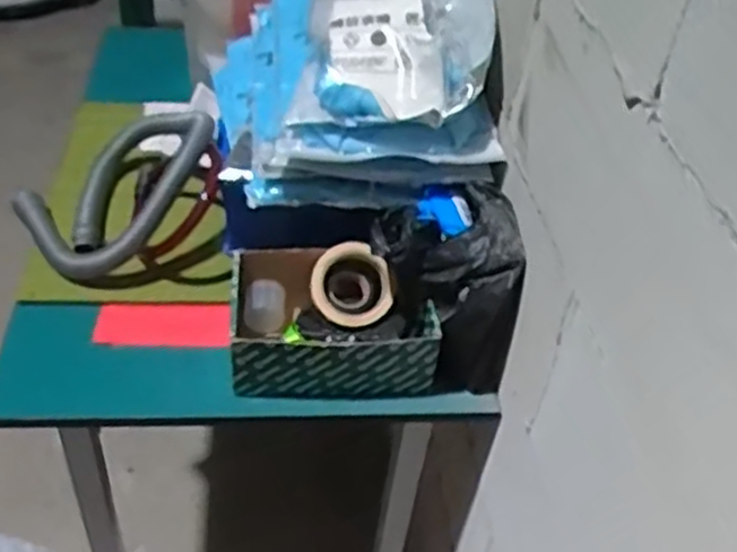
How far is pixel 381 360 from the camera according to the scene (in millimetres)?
976

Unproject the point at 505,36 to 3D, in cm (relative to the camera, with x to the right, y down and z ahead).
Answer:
(17.1, -29.8, 102.7)

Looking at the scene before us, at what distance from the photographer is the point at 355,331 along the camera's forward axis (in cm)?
104.2

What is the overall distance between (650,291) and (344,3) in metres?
0.650

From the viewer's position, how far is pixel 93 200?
4.693ft

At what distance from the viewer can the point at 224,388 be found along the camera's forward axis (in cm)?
100.4

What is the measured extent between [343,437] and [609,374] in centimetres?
112.4

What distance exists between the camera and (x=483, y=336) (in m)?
0.961

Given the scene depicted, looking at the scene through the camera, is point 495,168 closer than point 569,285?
No

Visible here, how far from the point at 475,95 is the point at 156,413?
551 mm

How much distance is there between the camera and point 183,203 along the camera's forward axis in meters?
1.174

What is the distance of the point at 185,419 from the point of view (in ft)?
3.176

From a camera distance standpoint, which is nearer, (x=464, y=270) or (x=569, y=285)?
(x=569, y=285)

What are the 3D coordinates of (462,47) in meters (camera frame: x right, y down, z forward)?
(0.118, -0.286, 1.034)

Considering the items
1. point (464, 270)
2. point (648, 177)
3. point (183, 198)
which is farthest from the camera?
point (183, 198)

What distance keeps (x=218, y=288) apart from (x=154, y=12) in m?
1.132

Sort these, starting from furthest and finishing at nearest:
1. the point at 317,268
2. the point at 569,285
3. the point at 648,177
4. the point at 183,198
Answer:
1. the point at 183,198
2. the point at 317,268
3. the point at 569,285
4. the point at 648,177

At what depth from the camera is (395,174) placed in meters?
1.045

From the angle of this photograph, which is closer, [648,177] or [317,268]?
[648,177]

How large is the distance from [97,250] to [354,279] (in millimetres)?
357

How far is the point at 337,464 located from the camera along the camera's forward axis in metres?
1.824

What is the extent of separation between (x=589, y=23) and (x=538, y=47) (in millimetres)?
126

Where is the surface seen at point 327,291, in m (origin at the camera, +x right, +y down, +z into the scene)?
(-0.053, 0.020, 1.056)
